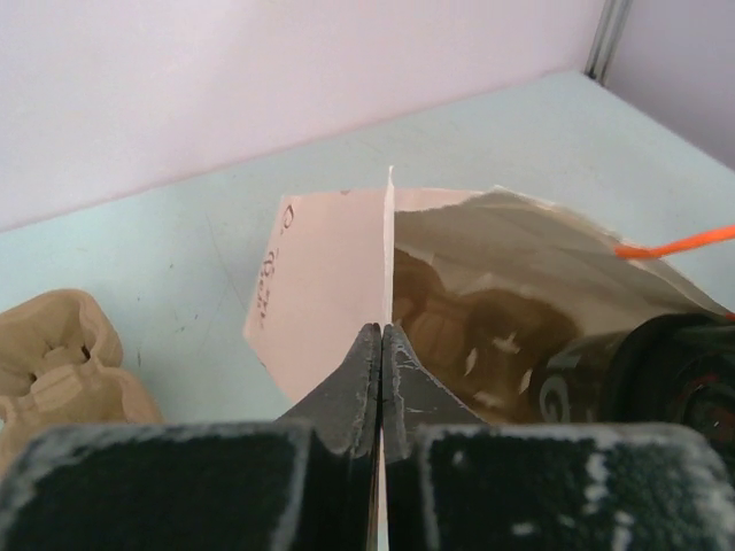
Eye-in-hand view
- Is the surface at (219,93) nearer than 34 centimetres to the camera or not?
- Nope
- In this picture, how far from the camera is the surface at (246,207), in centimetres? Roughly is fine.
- 64 centimetres
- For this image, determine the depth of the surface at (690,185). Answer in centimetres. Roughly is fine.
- 64 centimetres
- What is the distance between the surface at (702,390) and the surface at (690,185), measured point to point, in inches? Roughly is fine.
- 22 inches
